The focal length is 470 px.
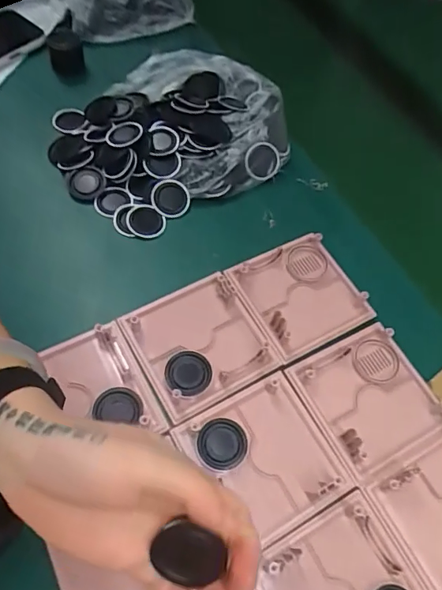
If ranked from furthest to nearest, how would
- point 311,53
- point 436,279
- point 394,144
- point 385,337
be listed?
point 394,144 > point 311,53 > point 436,279 > point 385,337

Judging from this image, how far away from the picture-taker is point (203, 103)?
545mm

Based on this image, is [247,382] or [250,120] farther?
[250,120]

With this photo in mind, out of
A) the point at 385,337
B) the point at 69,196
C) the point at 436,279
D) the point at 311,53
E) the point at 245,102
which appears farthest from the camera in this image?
the point at 311,53

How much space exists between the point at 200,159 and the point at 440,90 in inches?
22.25

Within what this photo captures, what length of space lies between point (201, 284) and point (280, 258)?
0.274ft

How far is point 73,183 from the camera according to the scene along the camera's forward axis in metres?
0.500

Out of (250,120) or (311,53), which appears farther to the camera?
(311,53)

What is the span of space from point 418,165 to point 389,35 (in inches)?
10.85

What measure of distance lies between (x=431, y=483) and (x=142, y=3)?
26.19 inches

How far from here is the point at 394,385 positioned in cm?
41.7

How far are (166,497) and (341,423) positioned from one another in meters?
0.220

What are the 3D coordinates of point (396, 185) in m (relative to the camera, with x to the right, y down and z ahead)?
(0.355, -0.222, 0.958)

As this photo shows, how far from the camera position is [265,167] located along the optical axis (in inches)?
20.83

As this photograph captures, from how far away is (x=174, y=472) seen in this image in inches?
8.55

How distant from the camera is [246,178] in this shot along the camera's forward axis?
0.519m

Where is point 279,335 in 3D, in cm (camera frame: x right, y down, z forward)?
(5.2, 3.6, 42.7)

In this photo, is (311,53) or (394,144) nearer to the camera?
(311,53)

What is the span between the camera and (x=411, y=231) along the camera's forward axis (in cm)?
60.6

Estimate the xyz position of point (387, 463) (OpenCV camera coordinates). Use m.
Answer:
(0.135, 0.136, 0.383)

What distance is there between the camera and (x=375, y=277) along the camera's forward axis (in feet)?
1.763

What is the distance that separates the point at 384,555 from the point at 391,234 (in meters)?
0.395

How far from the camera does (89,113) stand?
0.552 m
